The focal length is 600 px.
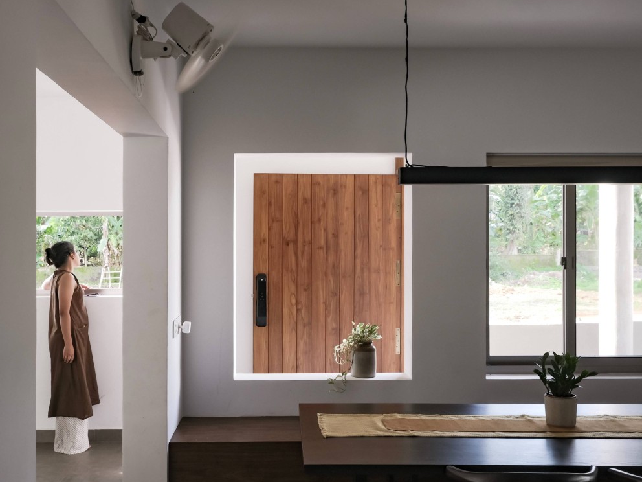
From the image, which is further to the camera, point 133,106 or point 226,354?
point 226,354

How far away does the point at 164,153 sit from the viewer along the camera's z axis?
3.09m

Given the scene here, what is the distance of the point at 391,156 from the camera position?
3795 millimetres

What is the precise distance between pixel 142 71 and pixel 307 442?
5.14ft

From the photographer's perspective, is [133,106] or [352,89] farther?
[352,89]

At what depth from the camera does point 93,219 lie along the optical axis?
14.7 feet

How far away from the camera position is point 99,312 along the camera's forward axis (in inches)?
172

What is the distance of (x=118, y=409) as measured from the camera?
4.40 m

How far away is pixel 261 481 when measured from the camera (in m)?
3.17

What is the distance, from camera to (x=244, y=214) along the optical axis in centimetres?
435

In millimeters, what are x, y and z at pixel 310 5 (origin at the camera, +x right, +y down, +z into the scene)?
(-55, -1181, 3023)

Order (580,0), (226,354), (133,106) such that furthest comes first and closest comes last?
1. (226,354)
2. (580,0)
3. (133,106)

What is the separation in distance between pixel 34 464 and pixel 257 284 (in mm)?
2810

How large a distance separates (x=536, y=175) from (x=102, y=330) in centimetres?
324

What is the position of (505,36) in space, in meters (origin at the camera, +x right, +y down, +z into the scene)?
(1.06, -1.18, 3.51)

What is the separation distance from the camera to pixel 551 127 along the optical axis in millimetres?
3712

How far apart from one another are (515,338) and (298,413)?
1.46 metres

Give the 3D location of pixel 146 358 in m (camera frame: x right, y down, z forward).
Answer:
(-0.90, 0.61, 3.07)

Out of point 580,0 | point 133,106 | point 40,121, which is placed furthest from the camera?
point 40,121

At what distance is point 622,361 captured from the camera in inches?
151

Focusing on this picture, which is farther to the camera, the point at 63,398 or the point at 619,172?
the point at 63,398

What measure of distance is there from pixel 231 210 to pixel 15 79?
2411mm

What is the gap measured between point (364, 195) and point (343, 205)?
16 centimetres
